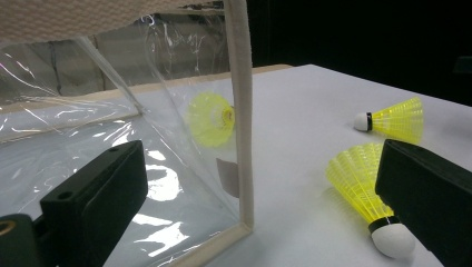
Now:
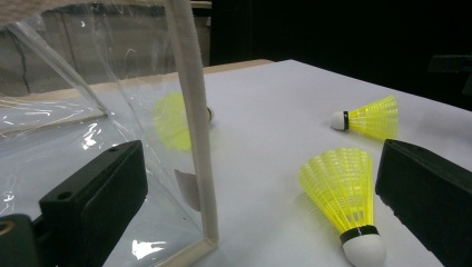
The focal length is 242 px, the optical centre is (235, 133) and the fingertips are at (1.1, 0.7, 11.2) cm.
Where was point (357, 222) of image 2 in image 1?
[386, 213]
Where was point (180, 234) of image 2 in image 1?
[217, 220]
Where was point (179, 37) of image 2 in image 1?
[234, 38]
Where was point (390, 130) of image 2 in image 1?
[414, 131]
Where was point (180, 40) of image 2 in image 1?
[235, 41]
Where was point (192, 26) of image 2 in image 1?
[246, 28]
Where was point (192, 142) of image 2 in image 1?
[236, 132]
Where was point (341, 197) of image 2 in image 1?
[369, 189]
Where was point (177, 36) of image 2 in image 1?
[233, 37]
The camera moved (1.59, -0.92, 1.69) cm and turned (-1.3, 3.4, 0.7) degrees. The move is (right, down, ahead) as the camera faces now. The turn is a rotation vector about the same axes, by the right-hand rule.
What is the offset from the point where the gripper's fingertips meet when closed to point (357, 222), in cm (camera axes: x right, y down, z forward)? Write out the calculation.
Match in image 1: (386, 213)
Lens distortion: small
Without the rotation = (386, 213) rotated by (1.3, -3.4, -0.7) degrees = (367, 203)
Disparity in y = 203 - 222 = -19 px
Pixels from centre = 203 - 133 = 70 px
Depth = (focal length * move down - pixels from centre * move ahead) / disparity = (242 * (-0.92) - 70 * 1.69) / (-19) = (-222.64 - 118.3) / (-19) = -340.94 / (-19) = 17.9 cm
Right of the camera ≈ 9.2 cm
Down from the camera ≈ 6.7 cm
From the fingertips = (right, down, depth) - fingertips = (9.2, 6.7, 17.9) - (1.1, 0.7, 11.2) = (8.1, 6.0, 6.7) cm
Between the fingers? no
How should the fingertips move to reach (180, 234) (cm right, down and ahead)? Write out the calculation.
Match in image 1: (217, 220)
Lens distortion: small
Without the rotation = (217, 220) rotated by (1.3, -3.4, -0.7) degrees = (204, 215)
Disparity in x = 204 - 180 = 24 px
Pixels from centre = 204 - 235 = -31 px
Depth = (focal length * move right - pixels from centre * move ahead) / disparity = (242 * 1.59 - (-31) * 1.69) / 24 = (384.78 - (-52.39)) / 24 = 437.17 / 24 = 18.2 cm
Right of the camera = (x - centre x) * depth / focal length = (180 - 235) * 18.2 / 242 = -4.1 cm
Down from the camera = (y - centre y) * depth / focal length = (234 - 133) * 18.2 / 242 = 7.6 cm
From the fingertips = (right, down, depth) - fingertips = (-4.1, 7.6, 18.2) - (1.1, 0.7, 11.2) = (-5.2, 6.9, 7.0) cm
Between the fingers? no
